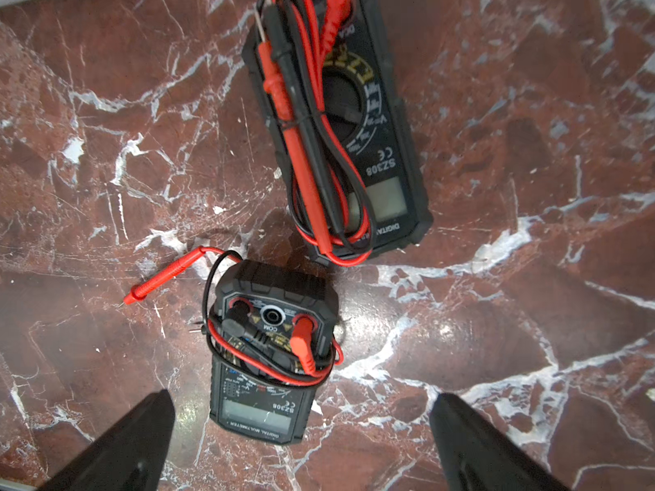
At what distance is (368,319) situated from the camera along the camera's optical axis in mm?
185

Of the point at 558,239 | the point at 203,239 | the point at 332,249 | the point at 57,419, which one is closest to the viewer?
the point at 332,249

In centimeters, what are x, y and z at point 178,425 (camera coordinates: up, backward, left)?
(-14.9, -23.2, 13.3)

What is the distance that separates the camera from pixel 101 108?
0.569 ft

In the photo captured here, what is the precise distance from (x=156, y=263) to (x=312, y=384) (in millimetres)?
141

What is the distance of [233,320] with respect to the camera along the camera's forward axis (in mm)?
126

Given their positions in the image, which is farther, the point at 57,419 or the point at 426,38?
the point at 57,419

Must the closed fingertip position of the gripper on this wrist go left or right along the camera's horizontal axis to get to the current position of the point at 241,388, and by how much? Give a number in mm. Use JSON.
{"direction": "left", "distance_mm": 44}

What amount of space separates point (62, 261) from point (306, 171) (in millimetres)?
230

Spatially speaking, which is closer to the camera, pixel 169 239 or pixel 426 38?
pixel 426 38

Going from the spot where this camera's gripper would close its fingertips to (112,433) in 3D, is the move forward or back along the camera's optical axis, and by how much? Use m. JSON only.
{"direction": "back", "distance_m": 0.028}

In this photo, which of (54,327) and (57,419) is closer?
(54,327)

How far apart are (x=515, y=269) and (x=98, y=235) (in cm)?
28.5

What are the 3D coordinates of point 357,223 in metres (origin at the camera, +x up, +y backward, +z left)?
(0.010, -0.138, -0.014)

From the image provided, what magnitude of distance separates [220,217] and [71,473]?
0.14 m

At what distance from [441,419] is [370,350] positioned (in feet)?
0.32

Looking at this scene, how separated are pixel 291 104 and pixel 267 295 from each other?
0.08 m

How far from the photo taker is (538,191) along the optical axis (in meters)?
0.16

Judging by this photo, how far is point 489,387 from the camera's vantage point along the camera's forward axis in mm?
186

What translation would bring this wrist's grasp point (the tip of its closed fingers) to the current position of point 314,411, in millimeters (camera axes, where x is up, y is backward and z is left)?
(-66, -114, 2)

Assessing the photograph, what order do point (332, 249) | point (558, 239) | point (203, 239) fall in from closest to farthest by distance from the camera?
point (332, 249) < point (558, 239) < point (203, 239)

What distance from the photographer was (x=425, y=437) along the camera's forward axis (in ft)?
0.66

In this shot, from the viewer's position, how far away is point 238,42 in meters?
0.15

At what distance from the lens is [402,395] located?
19.5 cm

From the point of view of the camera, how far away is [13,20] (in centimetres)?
16.6

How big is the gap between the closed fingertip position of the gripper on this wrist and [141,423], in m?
0.05

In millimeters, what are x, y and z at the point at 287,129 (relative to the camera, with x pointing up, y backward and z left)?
(48, -120, 18)
